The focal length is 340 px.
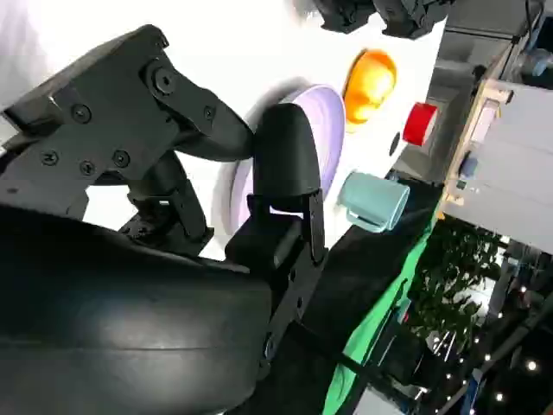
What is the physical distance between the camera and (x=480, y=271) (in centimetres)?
429.1

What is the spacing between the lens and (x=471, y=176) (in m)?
2.291

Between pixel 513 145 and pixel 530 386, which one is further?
pixel 530 386

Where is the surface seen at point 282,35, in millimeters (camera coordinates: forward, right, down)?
(276, 4, -144)

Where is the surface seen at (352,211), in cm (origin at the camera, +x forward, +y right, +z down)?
(57.5, 12.8, 0.2)

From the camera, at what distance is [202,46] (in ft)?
0.702

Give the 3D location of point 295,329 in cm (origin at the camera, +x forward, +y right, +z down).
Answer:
(85.7, 4.9, 30.3)

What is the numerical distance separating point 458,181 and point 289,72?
239.6cm

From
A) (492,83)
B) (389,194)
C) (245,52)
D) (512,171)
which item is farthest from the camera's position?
(512,171)

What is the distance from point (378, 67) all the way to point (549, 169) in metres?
2.230

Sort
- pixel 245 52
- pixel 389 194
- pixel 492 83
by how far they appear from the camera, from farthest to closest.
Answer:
pixel 492 83 > pixel 389 194 > pixel 245 52

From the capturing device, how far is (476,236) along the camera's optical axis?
3.965 meters

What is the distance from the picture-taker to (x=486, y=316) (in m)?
4.851

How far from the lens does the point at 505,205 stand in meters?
2.329

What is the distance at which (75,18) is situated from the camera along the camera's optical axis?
0.485 feet

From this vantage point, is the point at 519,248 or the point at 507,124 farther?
the point at 519,248

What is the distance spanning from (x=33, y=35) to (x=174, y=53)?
7.5 centimetres

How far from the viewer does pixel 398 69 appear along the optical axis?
22.84 inches

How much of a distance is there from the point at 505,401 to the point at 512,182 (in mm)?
4068

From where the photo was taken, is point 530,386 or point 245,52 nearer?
point 245,52

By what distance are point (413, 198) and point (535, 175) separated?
4.901ft

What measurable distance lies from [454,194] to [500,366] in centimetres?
379.2

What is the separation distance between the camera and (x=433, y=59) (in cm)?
76.1
